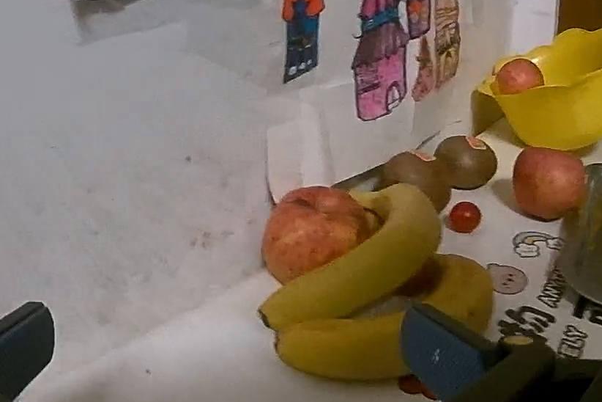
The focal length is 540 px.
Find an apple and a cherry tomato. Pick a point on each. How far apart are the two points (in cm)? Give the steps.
Apple: at (314, 224), depth ≈ 30.4 cm
Cherry tomato: at (464, 215), depth ≈ 39.0 cm
Gap in the image plane ≈ 13.4 cm
Depth gap = 39.0 − 30.4 = 8.6 cm
Total distance = √(gap in the image plane² + depth gap²) = √(13.4² + 8.6²) = 15.9 cm
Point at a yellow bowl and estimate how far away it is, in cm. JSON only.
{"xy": [586, 99], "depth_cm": 47.5}
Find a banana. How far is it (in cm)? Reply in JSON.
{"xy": [375, 268], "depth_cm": 27.9}
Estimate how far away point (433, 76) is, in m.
0.47
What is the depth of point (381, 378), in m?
0.25
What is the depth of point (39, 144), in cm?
22.0
